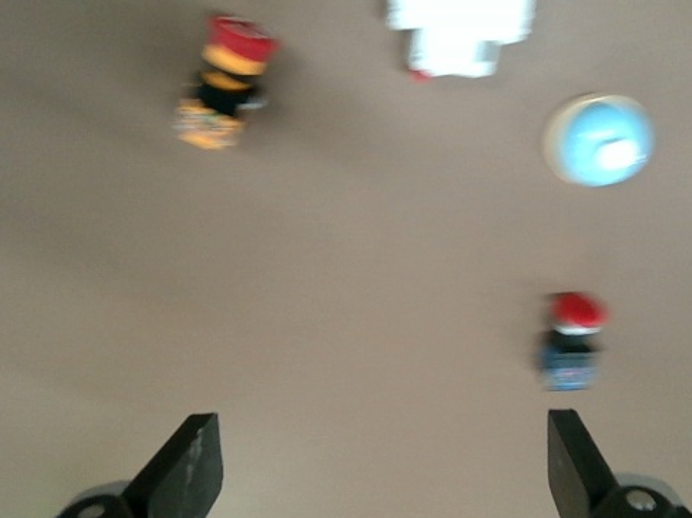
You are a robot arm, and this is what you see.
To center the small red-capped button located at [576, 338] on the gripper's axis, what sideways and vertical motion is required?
right: 13.9 centimeters and down: 7.0 centimeters
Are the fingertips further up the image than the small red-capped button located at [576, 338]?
no
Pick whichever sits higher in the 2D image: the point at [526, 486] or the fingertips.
the fingertips
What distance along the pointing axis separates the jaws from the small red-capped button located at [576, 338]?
27.6 centimeters
